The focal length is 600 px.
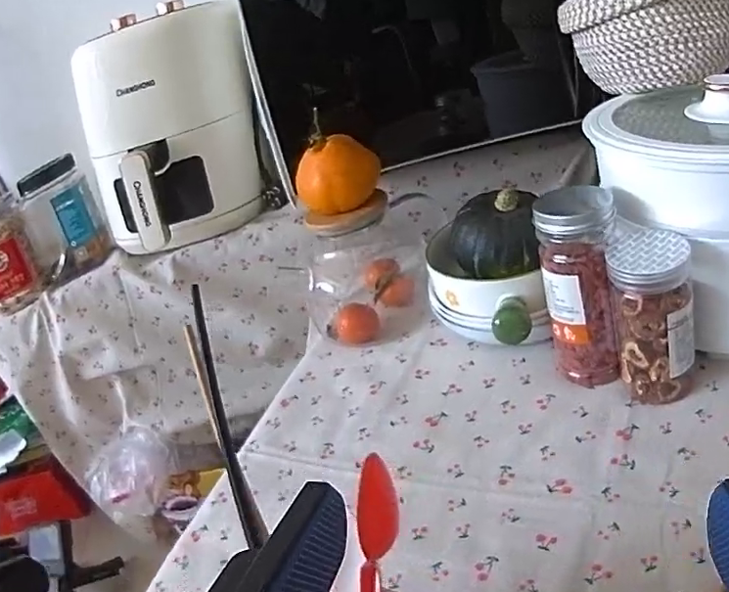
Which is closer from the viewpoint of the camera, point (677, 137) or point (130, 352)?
point (677, 137)

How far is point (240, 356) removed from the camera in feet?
2.559

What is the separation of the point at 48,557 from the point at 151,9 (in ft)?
2.737

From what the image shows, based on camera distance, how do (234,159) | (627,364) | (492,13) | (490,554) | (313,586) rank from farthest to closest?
(234,159)
(492,13)
(627,364)
(490,554)
(313,586)

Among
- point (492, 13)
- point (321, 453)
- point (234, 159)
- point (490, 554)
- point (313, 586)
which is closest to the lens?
point (313, 586)

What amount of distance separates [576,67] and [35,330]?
0.775 m

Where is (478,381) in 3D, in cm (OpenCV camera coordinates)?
(9.4, 7.1, 49.3)

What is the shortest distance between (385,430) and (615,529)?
0.674 ft

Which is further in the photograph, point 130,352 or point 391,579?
point 130,352

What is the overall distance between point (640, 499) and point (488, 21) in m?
0.502

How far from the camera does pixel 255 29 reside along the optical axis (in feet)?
1.930

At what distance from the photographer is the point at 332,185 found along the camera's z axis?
1.764 ft

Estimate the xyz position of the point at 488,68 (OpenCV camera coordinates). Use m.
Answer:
(0.125, -0.252, 0.622)

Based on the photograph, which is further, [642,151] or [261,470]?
[261,470]

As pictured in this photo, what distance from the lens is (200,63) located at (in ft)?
2.222

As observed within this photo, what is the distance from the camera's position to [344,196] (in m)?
0.541

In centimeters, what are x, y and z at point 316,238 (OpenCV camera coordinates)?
(-4.8, -5.6, 59.5)

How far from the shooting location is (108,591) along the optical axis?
82.5cm

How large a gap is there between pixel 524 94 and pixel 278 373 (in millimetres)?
462

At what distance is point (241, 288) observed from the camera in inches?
29.93

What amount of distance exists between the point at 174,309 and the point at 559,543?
1.893 feet

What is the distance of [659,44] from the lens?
0.426m

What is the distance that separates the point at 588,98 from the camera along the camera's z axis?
634 mm
